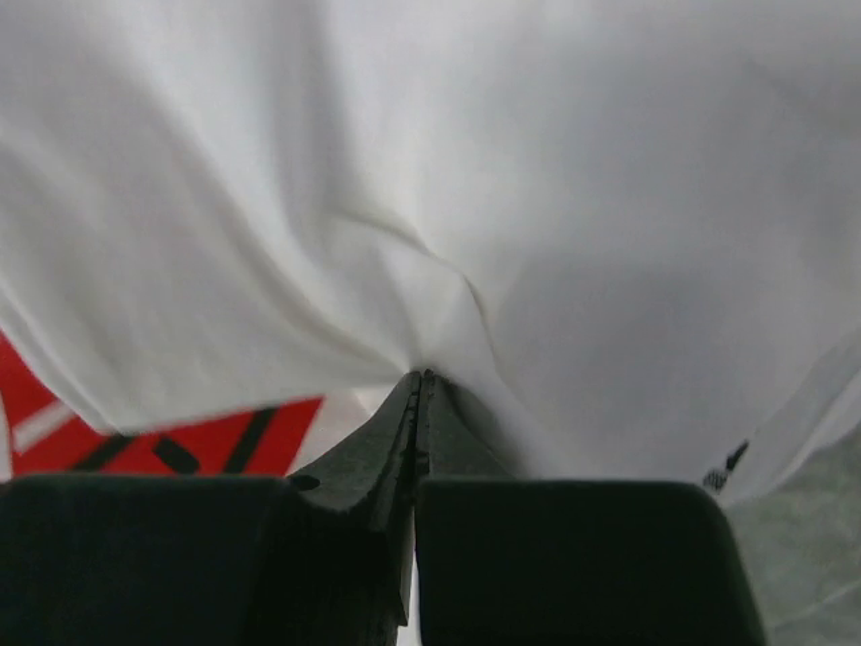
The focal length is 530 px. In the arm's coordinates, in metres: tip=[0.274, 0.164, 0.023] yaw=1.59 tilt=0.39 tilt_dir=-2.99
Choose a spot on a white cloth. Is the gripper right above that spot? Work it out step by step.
White cloth: pixel (584, 207)
Spot straight below the gripper: (422, 383)
Error right in the picture ≈ 0.039 m
Error up in the picture ≈ 0.051 m
Picture right, in the arm's axes = (cos(yaw), sin(yaw)) = (cos(1.59), sin(1.59)) = (-0.019, 1.000)
Picture up, in the arm's axes = (-sin(yaw), cos(yaw)) = (-1.000, -0.019)
Move = error right · picture right + error up · picture up = 0.039 · (-0.019, 1.000) + 0.051 · (-1.000, -0.019) = (-0.052, 0.038) m
Target = tip + move = (0.274, 0.164) + (-0.052, 0.038) = (0.222, 0.202) m
Length of the move = √((-0.052)² + 0.038²) = 0.064 m
Lined up (within 0.02 m)? 0.064 ≥ 0.02, so no
